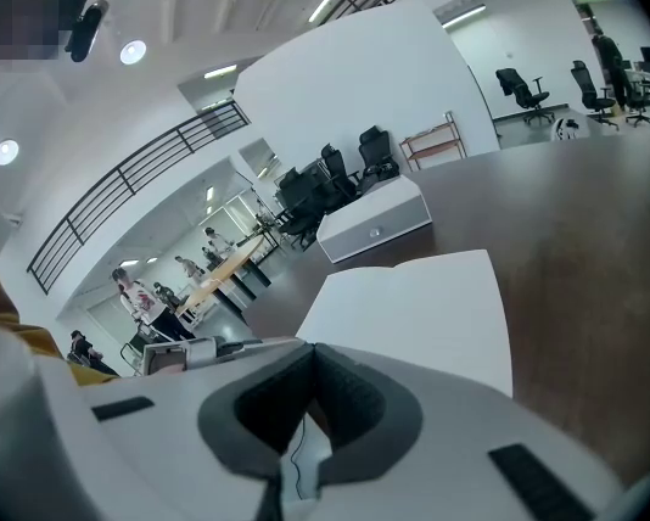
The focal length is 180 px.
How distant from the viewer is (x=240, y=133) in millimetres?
3438

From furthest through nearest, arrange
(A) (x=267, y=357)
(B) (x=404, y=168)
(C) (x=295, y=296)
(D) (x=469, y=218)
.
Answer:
(B) (x=404, y=168)
(C) (x=295, y=296)
(D) (x=469, y=218)
(A) (x=267, y=357)

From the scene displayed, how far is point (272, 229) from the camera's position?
12.501 feet

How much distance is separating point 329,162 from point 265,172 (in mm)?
2005

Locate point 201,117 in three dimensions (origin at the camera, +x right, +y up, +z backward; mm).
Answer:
(-2758, 3252, -2999)

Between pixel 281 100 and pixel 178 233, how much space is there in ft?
11.71

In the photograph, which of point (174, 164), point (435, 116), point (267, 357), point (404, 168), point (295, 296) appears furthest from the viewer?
point (174, 164)

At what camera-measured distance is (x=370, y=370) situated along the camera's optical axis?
7.2cm

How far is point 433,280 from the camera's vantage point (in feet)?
0.81

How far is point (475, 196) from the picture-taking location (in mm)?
328

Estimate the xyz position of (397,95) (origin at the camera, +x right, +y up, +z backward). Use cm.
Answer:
(93.3, 204.9, -175.8)

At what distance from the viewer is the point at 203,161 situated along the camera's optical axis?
314.6cm

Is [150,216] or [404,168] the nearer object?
[404,168]

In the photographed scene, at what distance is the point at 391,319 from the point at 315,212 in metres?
2.59

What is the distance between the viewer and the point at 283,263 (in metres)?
3.19

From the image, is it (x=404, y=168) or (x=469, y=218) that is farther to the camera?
(x=404, y=168)

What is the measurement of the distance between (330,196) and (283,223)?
3.790 ft

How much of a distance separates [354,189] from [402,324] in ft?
8.68

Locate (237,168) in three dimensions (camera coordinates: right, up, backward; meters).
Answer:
(-1.882, 2.011, -3.507)

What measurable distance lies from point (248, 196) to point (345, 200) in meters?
2.47

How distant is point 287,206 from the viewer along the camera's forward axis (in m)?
2.96

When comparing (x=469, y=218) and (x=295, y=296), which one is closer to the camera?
(x=469, y=218)

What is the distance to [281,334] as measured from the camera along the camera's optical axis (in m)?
0.35
